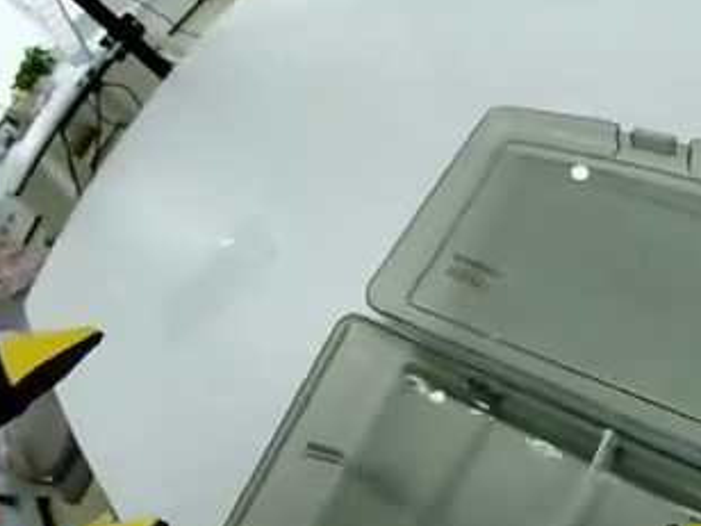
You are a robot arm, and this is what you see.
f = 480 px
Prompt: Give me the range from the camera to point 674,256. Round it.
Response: Around 14 centimeters

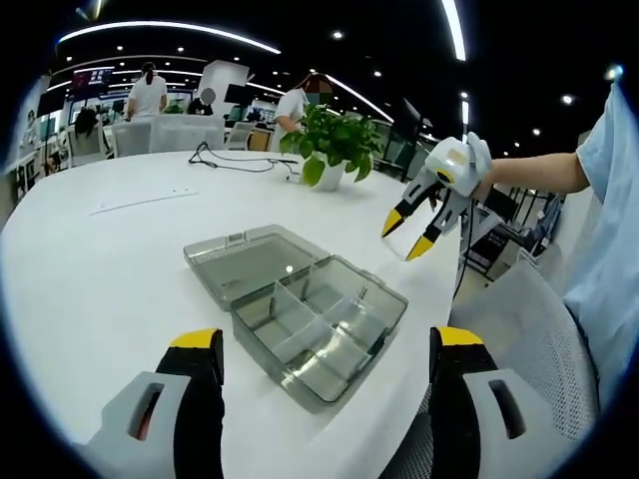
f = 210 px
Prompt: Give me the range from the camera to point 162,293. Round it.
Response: Around 18 centimeters

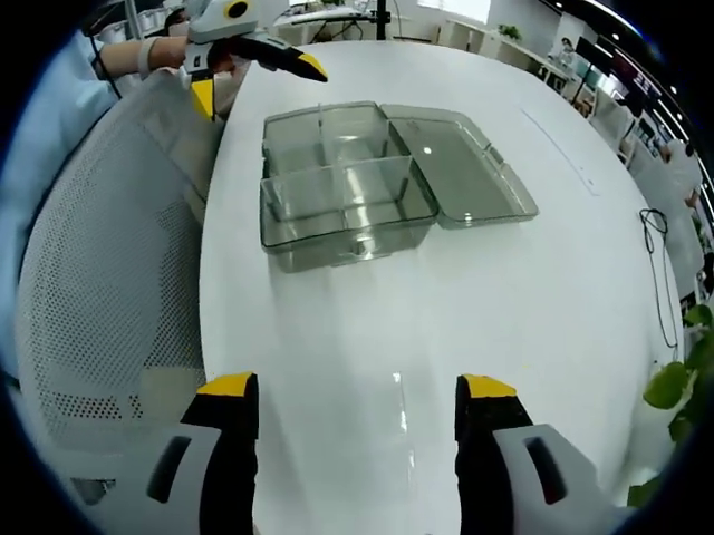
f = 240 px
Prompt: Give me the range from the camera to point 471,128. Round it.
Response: Around 22 centimeters

